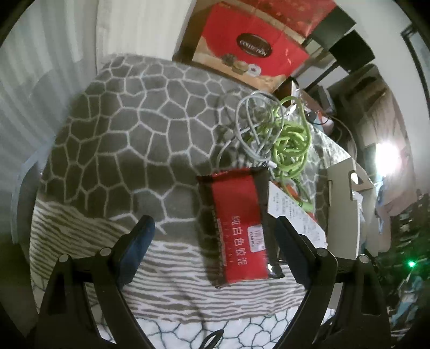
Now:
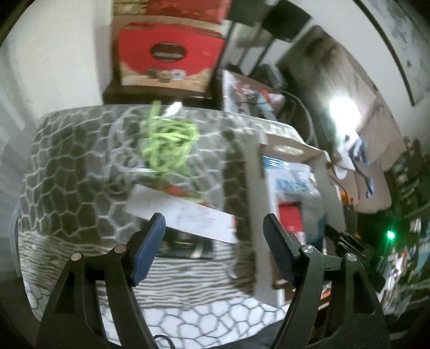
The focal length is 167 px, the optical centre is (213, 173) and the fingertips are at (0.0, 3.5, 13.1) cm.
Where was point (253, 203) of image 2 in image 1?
[334, 219]
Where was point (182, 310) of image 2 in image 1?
[265, 317]
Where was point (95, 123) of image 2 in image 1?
[199, 87]
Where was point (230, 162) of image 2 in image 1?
[320, 177]
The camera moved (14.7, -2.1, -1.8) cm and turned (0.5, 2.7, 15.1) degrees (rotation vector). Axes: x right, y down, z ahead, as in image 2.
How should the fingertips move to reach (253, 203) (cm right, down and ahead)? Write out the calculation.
Match in image 1: (334, 219)
Lens distortion: too large to triangulate
Estimated depth ~ 24.4 cm
Right of the camera ~ 6.1 cm
Down from the camera ~ 4.5 cm
From the fingertips = (right, down, depth) - fingertips = (6.1, 4.5, 24.4) - (0.0, 3.5, 13.1) = (6.1, 1.0, 11.3) cm
Between the fingers? no
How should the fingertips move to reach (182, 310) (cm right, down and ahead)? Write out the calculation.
Match in image 1: (265, 317)
Lens distortion: too large to triangulate
Estimated depth ~ 16.4 cm
Right of the camera ~ -4.2 cm
Down from the camera ~ 18.4 cm
From the fingertips = (right, down, depth) - fingertips = (-4.2, 18.4, 16.4) - (0.0, 3.5, 13.1) = (-4.2, 14.9, 3.3) cm
Between the fingers? no
